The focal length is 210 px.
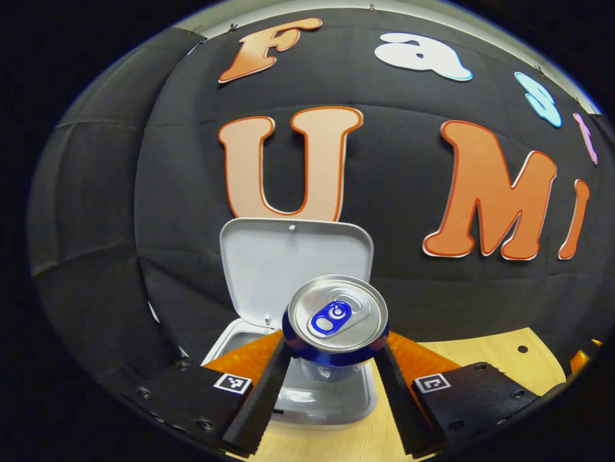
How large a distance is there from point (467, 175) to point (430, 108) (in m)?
0.17

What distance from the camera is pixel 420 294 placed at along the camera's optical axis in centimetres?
40.4

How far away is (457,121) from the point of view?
267 mm

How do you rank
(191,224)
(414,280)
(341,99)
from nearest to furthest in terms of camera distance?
(341,99) → (414,280) → (191,224)

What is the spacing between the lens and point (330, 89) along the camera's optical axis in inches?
13.24

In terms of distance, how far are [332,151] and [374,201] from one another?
136mm

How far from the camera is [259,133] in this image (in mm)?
397

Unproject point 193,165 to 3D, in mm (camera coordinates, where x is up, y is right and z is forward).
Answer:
(206, -323, 485)

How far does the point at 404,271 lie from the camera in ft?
1.31

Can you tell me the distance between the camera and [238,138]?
1.369 feet

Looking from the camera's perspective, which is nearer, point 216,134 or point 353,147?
point 353,147

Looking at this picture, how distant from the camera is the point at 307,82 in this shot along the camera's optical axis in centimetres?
34.6

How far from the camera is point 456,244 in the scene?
1.128 ft

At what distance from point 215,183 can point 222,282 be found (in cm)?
31.2

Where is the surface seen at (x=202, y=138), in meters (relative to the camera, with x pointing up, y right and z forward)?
(0.283, -0.297, 0.459)

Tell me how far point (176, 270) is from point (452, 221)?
76.3cm

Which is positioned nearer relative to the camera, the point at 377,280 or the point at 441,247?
the point at 441,247
